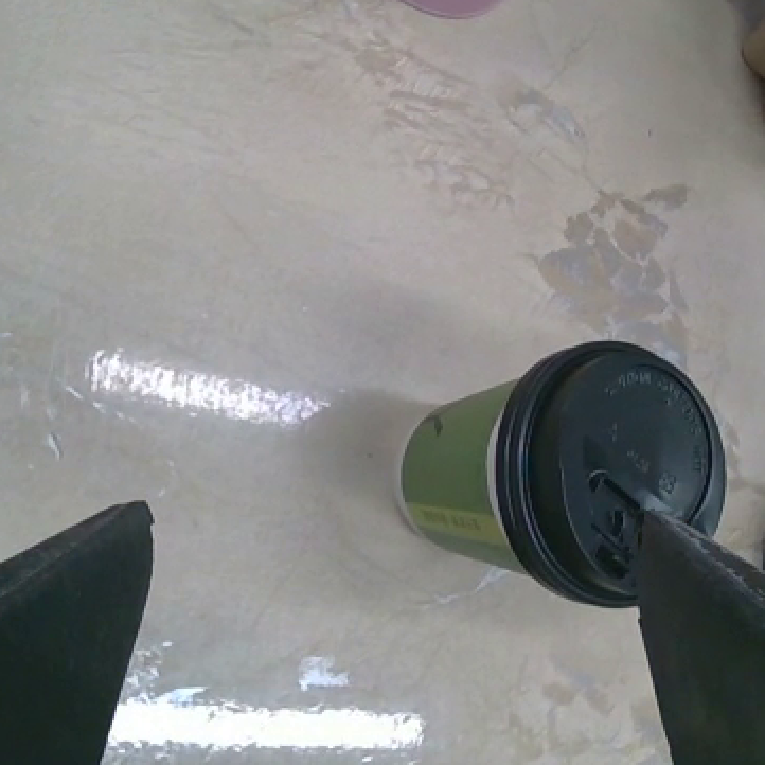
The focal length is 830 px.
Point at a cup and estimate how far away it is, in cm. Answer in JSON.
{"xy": [532, 477], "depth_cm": 25.2}
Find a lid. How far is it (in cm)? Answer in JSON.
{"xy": [626, 446], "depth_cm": 26.8}
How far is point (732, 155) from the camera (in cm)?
47.8
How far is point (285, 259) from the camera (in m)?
0.34
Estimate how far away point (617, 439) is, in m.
0.27
